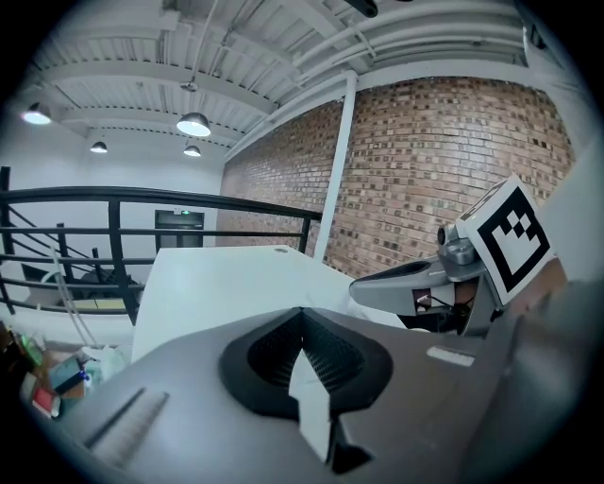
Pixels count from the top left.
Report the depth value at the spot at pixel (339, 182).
1133 mm

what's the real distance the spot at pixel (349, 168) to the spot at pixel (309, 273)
1127 mm

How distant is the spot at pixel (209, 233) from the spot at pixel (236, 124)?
3941 mm

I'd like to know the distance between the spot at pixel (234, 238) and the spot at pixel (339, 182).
3183 mm

